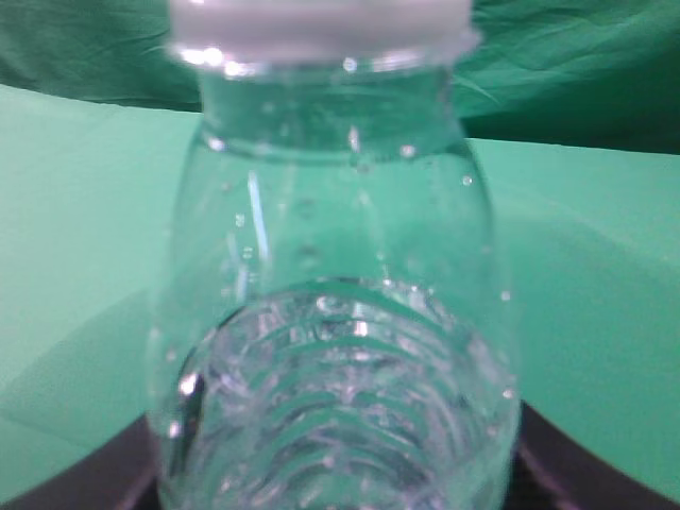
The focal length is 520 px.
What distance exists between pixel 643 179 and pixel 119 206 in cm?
36.7

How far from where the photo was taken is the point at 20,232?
35.6 cm

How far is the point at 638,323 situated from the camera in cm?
24.3

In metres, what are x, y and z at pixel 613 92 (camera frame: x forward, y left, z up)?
(0.417, -0.215, 0.114)

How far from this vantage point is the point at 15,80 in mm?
675

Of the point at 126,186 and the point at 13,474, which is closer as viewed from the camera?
the point at 13,474

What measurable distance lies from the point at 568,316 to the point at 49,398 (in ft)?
0.785

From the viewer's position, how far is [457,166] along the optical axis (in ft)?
1.298

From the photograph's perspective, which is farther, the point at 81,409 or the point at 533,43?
the point at 533,43

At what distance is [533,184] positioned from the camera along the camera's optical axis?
14.42 inches

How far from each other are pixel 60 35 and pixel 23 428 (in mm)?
541

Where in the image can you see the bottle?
[330,320]

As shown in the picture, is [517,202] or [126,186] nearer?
[517,202]

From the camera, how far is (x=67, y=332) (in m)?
0.265

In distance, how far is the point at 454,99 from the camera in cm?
46.9

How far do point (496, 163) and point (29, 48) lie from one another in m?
0.581

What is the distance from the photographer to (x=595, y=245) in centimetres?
29.7

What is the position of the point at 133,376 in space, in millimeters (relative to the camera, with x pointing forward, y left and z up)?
(237, 94, -63)
